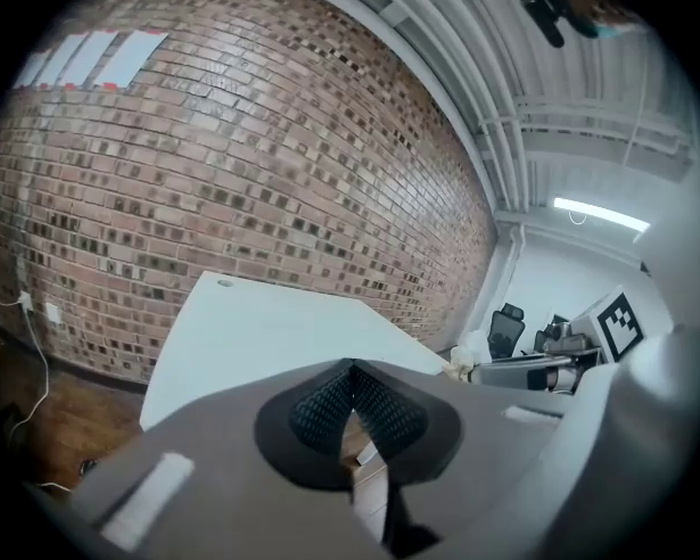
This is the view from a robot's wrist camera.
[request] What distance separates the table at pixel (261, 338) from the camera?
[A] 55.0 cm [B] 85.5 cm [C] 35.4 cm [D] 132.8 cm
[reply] C
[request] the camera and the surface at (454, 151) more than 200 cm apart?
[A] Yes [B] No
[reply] B
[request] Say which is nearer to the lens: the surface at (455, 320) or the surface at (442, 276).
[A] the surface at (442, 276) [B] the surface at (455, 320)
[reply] A
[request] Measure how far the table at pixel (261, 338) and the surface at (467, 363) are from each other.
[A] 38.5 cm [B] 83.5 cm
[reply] A
